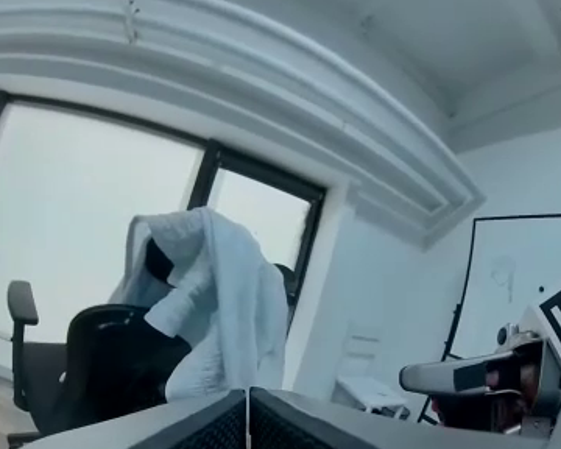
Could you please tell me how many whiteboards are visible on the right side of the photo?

One whiteboard.

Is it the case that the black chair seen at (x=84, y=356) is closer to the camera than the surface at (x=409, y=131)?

yep

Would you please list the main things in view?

There are black office chairs, a light-coloured garment or cloth, large dark-framed windows, a whiteboard, a small white piece of furniture, some equipment at the right, and gripper parts at the bottom edge.

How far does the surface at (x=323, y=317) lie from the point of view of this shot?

Roughly 1.4 meters.

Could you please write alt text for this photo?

A tilted wide-angle view of a pale room with a light cloth draped over a dark office chair in front of bright windows.

